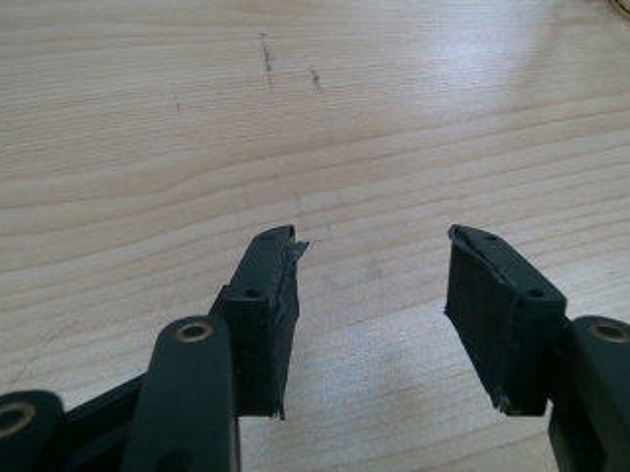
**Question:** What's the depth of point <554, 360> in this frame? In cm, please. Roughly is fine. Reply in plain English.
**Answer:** Point <554, 360> sits about 7 centimetres away.

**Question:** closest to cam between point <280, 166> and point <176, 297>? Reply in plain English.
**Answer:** Should be point <176, 297>.

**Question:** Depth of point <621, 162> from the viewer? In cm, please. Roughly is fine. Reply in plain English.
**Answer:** Roughly 18 centimetres.

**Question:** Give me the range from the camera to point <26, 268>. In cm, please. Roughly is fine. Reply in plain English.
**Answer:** Depth: 15 centimetres.

